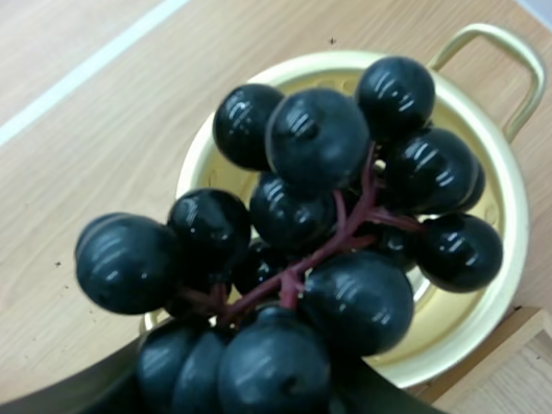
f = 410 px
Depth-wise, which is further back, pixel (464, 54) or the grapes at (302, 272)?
Pixel (464, 54) sits farther back.
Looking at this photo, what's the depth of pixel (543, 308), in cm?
Maybe 23.3 cm.
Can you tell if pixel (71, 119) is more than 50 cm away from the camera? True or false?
False.
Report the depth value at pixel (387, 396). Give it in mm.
I'd say 69 mm.
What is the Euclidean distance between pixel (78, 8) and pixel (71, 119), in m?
Roughly 0.092 m in a straight line.
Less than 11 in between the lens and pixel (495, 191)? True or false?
True.
